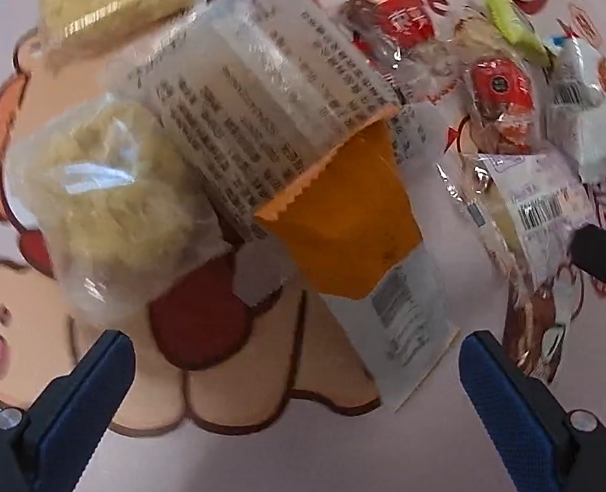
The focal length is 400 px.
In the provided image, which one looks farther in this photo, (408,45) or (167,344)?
(408,45)

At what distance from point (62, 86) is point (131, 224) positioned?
102 mm

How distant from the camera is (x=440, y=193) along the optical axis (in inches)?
8.52

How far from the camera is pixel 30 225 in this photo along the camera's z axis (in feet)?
0.527

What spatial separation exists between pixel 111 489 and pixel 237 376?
0.291 ft

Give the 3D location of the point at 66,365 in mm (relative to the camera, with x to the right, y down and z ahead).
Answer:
(-109, 57, 157)

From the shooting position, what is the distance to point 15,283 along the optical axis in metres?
0.155

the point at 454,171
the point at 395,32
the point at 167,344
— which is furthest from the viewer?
the point at 454,171

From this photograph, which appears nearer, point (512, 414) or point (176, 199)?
point (512, 414)

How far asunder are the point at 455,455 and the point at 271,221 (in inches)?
7.01

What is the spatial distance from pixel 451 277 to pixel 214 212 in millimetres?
132

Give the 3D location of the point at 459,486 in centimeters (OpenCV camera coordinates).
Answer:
(9.3, 14.4, 19.4)

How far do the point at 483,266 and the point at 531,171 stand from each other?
6.2cm

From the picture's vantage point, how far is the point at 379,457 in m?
0.186

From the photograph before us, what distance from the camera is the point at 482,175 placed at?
19.4cm

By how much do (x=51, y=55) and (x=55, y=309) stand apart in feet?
0.454

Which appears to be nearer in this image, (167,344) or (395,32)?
(167,344)

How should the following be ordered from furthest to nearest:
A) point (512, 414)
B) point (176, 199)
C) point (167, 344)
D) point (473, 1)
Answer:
point (473, 1), point (167, 344), point (176, 199), point (512, 414)

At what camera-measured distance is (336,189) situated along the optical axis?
0.123 metres

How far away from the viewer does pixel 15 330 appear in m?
0.152

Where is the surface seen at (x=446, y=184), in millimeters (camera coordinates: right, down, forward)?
(82, -35, 218)

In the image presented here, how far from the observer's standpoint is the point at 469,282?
213mm

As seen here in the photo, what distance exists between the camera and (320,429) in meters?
0.181
